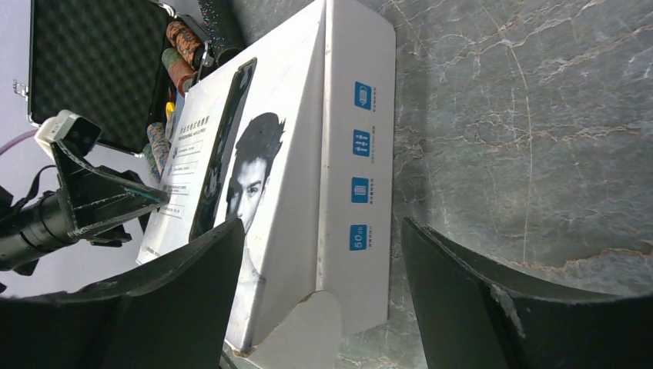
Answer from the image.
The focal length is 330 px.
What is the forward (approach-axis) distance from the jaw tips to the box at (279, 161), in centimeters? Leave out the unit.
4.7

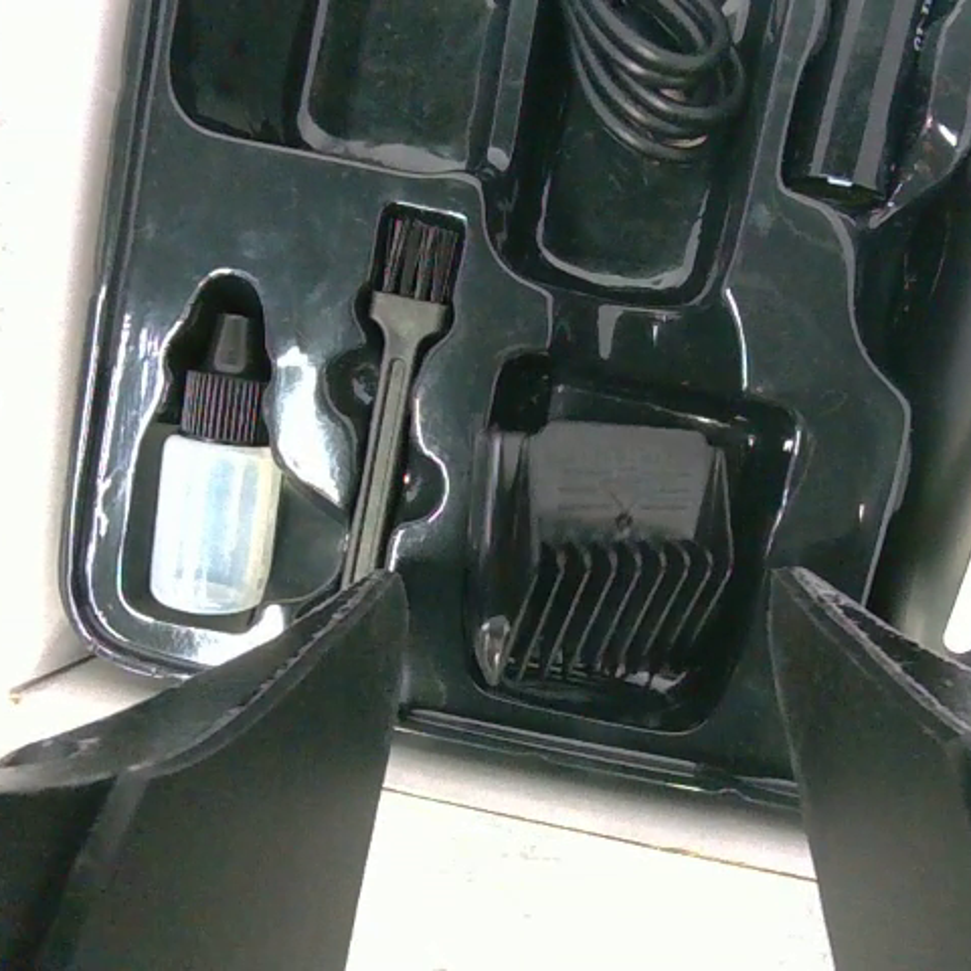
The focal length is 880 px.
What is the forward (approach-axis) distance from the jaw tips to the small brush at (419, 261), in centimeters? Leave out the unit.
4.3

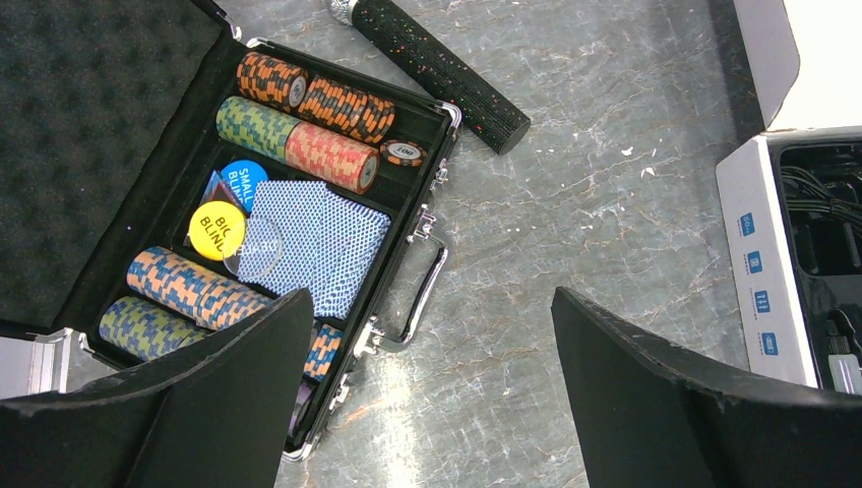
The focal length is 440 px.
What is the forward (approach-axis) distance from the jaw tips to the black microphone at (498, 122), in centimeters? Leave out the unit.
22.4

